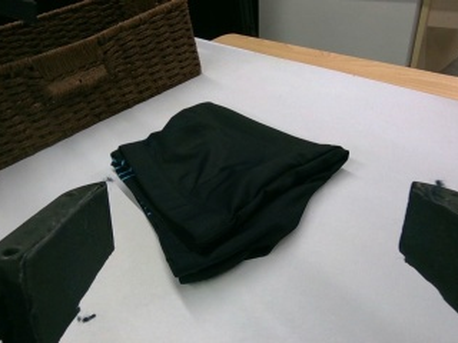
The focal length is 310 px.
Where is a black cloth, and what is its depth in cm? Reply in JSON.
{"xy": [222, 176], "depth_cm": 27.7}
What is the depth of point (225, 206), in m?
0.238
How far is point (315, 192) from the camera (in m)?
0.275
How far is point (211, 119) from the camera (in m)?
0.369
